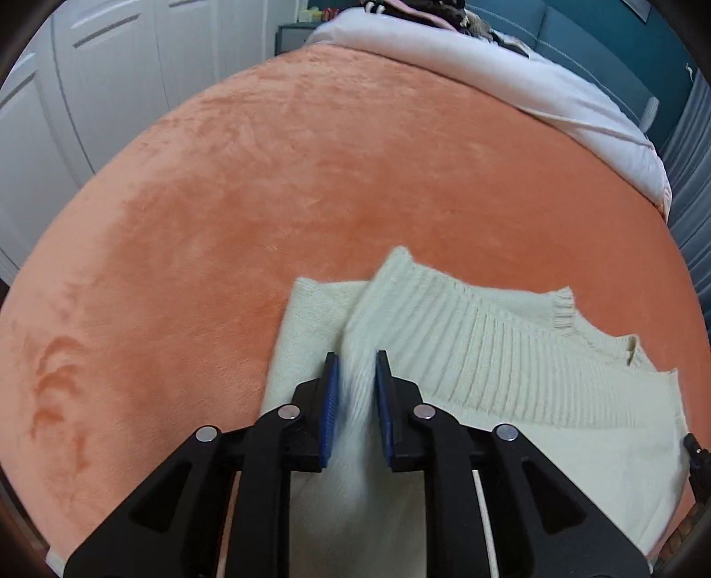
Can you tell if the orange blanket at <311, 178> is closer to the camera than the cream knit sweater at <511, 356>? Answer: no
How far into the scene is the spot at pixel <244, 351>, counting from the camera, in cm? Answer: 13.1 centimeters
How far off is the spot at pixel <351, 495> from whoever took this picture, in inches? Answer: 3.6 inches
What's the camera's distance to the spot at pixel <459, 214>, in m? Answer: 0.217 meters
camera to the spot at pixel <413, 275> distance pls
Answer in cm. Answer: 16.4 centimeters
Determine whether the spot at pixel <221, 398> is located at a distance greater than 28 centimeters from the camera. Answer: no
